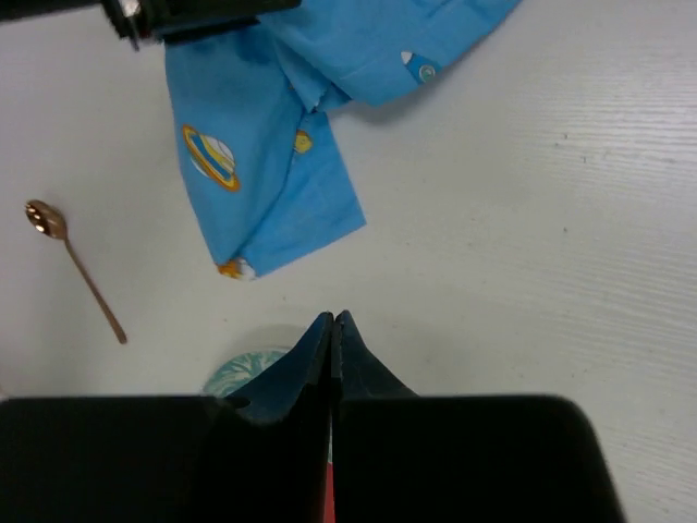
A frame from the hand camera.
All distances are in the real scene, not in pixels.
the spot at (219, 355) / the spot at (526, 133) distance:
12.8 inches
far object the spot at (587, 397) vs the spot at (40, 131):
the spot at (40, 131)
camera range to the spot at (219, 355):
16.2 inches
